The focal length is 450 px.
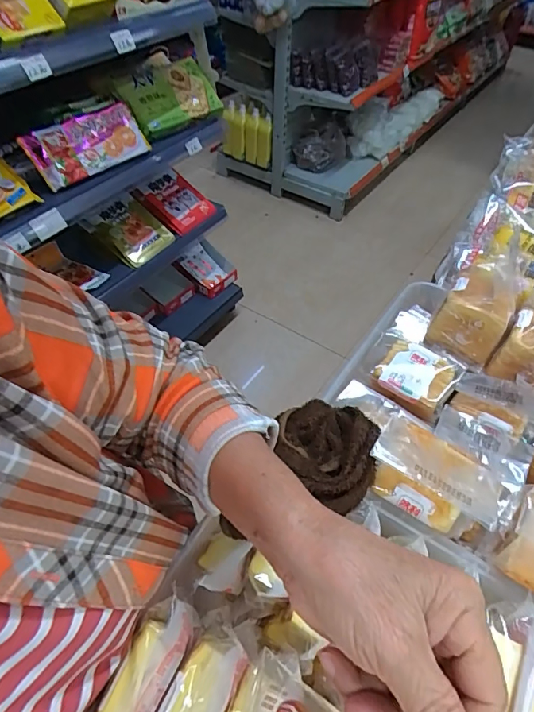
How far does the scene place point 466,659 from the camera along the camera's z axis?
183 mm

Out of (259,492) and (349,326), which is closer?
(259,492)

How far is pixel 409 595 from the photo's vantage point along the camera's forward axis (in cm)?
18.5

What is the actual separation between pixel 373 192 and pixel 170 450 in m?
1.868

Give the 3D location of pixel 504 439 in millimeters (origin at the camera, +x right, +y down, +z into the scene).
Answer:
(224, 78, 420)

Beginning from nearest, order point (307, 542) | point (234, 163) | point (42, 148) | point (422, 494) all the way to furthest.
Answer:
point (307, 542) → point (422, 494) → point (42, 148) → point (234, 163)

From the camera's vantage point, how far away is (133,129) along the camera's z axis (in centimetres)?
76.7

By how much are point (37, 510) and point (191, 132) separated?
83.9 centimetres

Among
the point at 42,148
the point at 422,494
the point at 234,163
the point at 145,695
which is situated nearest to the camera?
the point at 145,695

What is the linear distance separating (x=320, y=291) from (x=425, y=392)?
1.329 m

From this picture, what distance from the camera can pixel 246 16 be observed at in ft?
3.216

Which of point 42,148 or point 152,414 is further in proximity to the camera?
point 42,148

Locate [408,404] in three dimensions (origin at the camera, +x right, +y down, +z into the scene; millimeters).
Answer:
(139, 47, 437)

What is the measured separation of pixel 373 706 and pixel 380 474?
7.02 inches

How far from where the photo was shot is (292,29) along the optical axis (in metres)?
1.001

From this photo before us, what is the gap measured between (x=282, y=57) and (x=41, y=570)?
48.64 inches

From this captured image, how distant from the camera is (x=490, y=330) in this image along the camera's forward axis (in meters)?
0.441

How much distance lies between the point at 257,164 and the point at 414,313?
1178mm

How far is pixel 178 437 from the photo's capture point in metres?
0.287

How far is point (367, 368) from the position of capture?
1.512 feet

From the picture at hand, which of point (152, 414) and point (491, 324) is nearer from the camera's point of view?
point (152, 414)

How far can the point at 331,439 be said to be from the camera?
1.217 ft

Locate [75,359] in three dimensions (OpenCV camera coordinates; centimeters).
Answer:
(-10.0, 0.2, 23.1)
